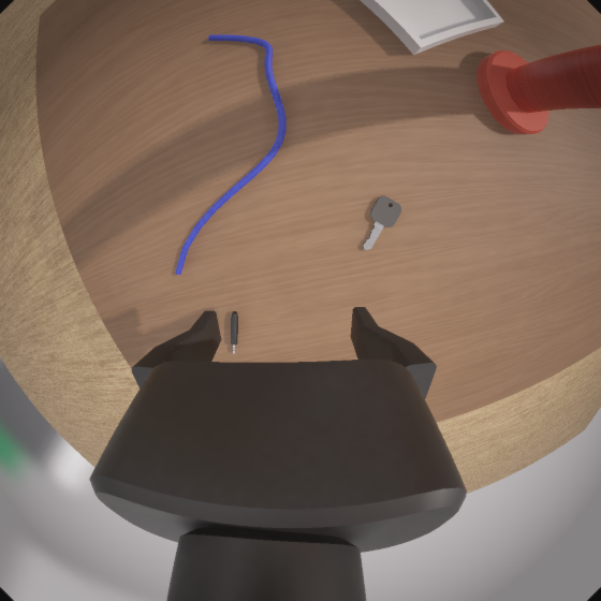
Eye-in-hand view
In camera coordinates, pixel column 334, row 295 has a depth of 24.4 cm.
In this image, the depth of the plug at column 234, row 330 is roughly 25.7 cm.
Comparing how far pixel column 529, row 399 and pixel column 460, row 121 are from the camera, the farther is pixel column 529, row 399.
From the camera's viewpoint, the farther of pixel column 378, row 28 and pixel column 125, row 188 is pixel column 125, row 188.
